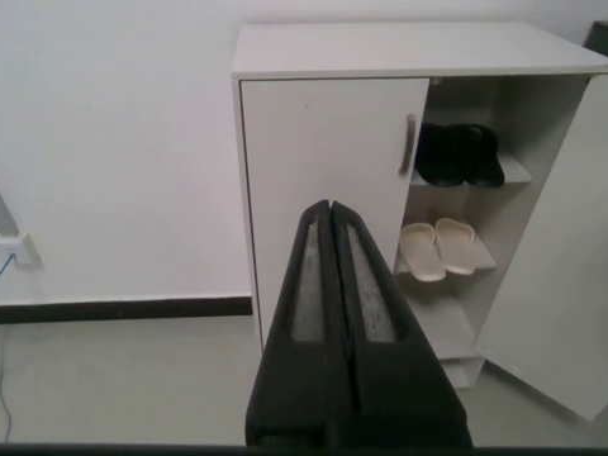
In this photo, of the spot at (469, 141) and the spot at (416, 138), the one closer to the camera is the spot at (416, 138).
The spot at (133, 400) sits one hundred four centimetres from the camera.
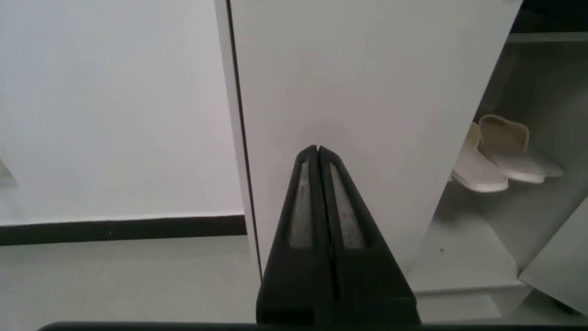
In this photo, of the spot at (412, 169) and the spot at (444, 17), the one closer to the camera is the spot at (444, 17).
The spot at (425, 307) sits sixty-eight centimetres from the camera.
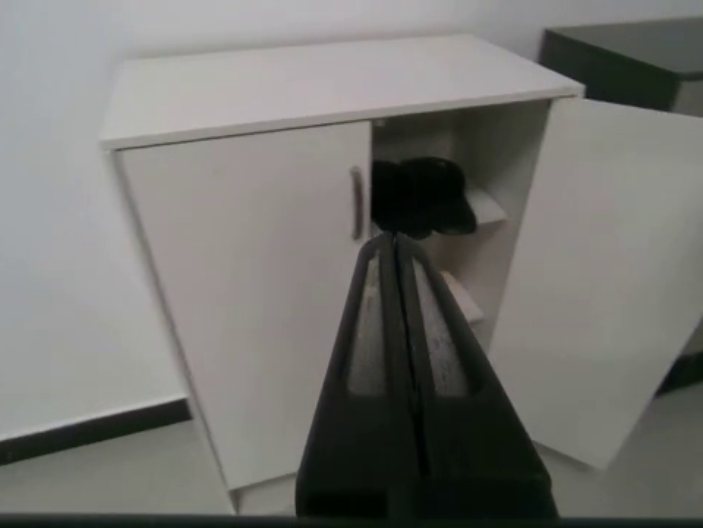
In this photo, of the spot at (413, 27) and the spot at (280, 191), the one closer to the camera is the spot at (280, 191).
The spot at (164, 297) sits fifty-five centimetres from the camera.
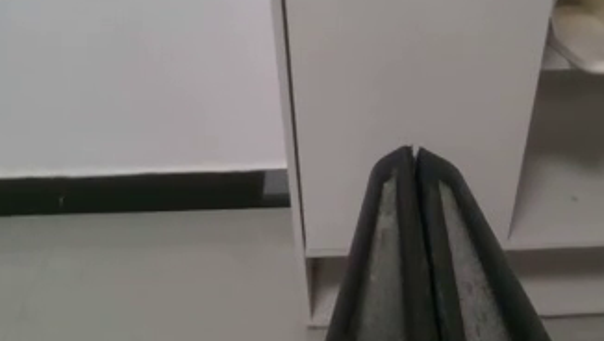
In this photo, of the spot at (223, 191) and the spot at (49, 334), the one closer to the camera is the spot at (49, 334).
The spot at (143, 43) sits ninety-two centimetres from the camera.
